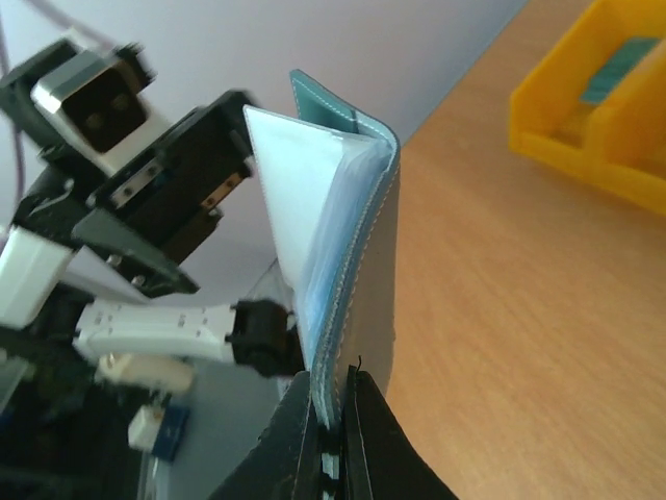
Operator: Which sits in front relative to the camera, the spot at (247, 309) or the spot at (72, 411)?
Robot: The spot at (247, 309)
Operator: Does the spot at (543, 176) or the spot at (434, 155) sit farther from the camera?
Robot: The spot at (434, 155)
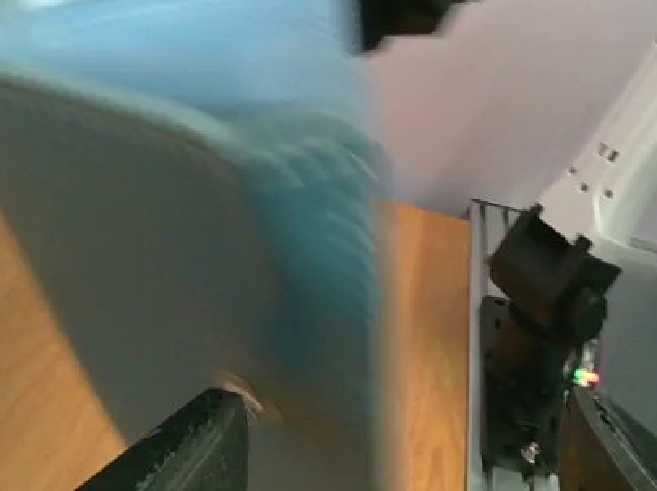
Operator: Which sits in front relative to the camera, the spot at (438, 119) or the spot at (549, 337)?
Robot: The spot at (549, 337)
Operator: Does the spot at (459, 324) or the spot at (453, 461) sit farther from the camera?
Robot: The spot at (459, 324)
